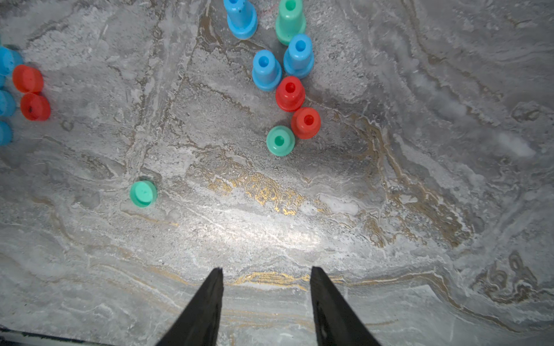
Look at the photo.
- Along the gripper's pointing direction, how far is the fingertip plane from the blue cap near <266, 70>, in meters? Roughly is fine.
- About 0.10m.
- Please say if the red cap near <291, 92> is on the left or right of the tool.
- Right.
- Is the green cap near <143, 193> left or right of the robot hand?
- Left.
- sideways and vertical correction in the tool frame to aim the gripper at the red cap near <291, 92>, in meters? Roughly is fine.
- 0.02m right / 0.07m up.
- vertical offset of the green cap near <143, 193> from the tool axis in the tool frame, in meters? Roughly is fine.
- 0.03m down.
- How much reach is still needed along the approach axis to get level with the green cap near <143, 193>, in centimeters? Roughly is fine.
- About 11cm.
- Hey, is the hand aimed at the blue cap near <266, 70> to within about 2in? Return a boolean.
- False
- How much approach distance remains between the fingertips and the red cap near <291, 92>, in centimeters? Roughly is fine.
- About 9cm.
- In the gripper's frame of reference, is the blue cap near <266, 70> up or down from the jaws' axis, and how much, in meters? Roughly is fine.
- 0.08m up.
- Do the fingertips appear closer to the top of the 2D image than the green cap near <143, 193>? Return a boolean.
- False.
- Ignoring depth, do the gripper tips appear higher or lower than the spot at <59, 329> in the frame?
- Higher.
